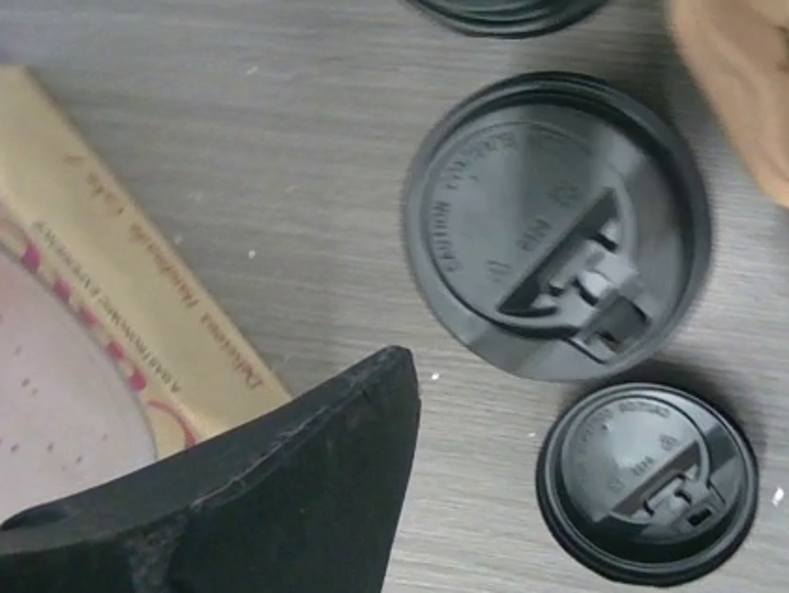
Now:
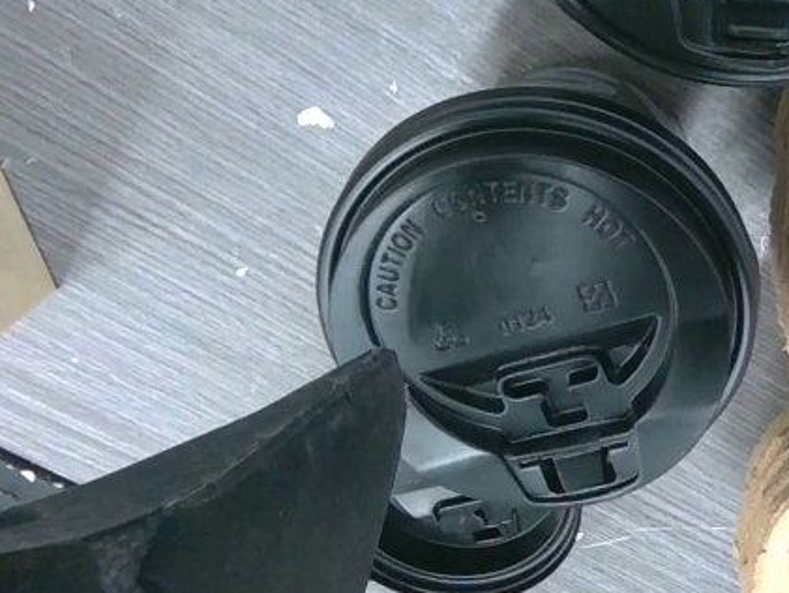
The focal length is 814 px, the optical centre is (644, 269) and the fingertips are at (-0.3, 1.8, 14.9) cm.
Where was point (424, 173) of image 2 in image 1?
[429, 166]
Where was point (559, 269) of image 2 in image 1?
[533, 186]
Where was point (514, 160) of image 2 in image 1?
[470, 129]
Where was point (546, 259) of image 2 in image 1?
[522, 183]
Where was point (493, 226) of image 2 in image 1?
[482, 177]
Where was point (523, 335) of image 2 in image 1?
[539, 246]
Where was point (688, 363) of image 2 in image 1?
[645, 206]
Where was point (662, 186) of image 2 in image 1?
[564, 99]
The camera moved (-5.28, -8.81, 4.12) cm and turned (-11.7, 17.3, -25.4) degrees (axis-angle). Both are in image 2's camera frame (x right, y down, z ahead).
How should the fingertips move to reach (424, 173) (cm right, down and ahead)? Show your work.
In image 1: (429, 166)
Lens distortion: small
Without the rotation = (429, 166) rotated by (11.7, -17.3, 25.4) degrees = (241, -194)
Shift in y = -194 − 173 = -367 px
Pixels from centre = -194 − 269 = -463 px
Depth = (focal length × move down − pixels from centre × move ahead) / shift = (814 × (-8.81) − (-463) × 4.12) / (-367) = (-7171.34 − (-1907.56)) / (-367) = -5263.78 / (-367) = 14.3 cm
Right of the camera = (x − centre x) × depth / focal length = (424 − 644) × 14.3 / 814 = -3.9 cm
Down from the camera = (y − centre y) × depth / focal length = (173 − 269) × 14.3 / 814 = -1.7 cm
From the fingertips = (right, down, depth) − fingertips = (-3.9, -1.7, 14.3) − (-0.3, 1.8, 14.9) = (-3.6, -3.5, -0.6) cm
If I closed now, would that point be between the fingertips? no
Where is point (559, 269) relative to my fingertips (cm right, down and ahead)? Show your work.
In image 1: (533, 186)
Lens distortion: small
Without the rotation = (533, 186) rotated by (11.7, -17.3, 25.4) degrees = (354, -104)
Shift in y = -104 − 269 = -373 px
Pixels from centre = -104 − 269 = -373 px
Depth = (focal length × move down − pixels from centre × move ahead) / shift = (814 × (-8.81) − (-373) × 4.12) / (-373) = (-7171.34 − (-1536.76)) / (-373) = -5634.58 / (-373) = 15.1 cm
Right of the camera = (x − centre x) × depth / focal length = (559 − 644) × 15.1 / 814 = -1.6 cm
Down from the camera = (y − centre y) × depth / focal length = (269 − 269) × 15.1 / 814 = 0.0 cm
From the fingertips = (right, down, depth) − fingertips = (-1.6, 0.0, 15.1) − (-0.3, 1.8, 14.9) = (-1.3, -1.8, 0.2) cm
If I closed now, would that point be between the fingertips? maybe
